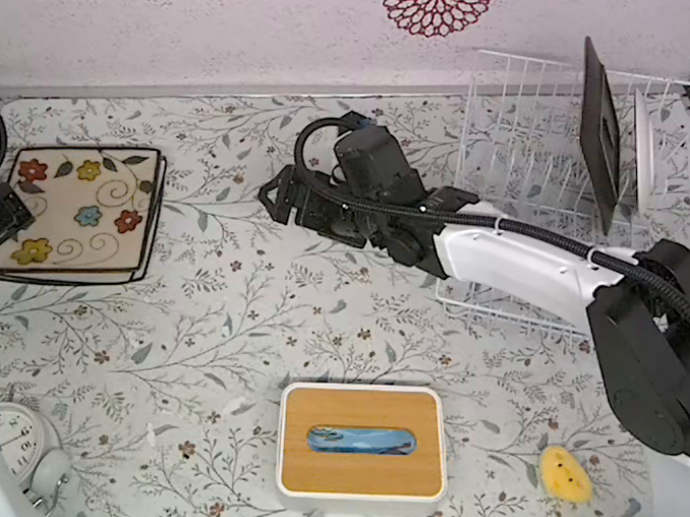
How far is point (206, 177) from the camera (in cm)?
112.3
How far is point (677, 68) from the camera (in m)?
1.257
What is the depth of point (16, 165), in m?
1.083
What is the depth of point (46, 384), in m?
0.926
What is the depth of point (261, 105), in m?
1.229
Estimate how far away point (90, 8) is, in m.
1.145
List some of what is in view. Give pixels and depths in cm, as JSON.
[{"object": "small white round plate", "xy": [645, 146], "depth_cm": 98.9}, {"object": "white wire dish rack", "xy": [620, 164], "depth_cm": 107.2}, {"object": "yellow sponge piece", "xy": [562, 474], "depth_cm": 83.3}, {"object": "white wooden tissue box", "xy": [337, 443], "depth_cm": 85.4}, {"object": "white alarm clock", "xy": [27, 443], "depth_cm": 83.7}]
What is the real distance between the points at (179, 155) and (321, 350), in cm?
38.5
